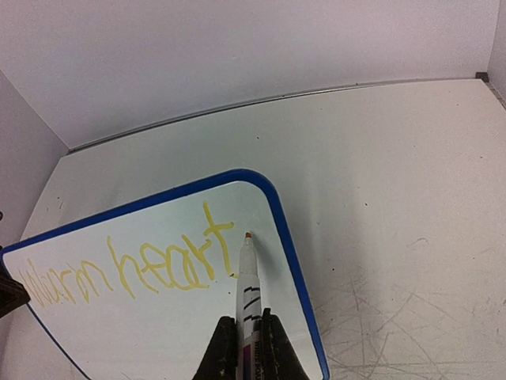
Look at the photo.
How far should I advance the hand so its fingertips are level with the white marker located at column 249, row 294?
0.4 in.

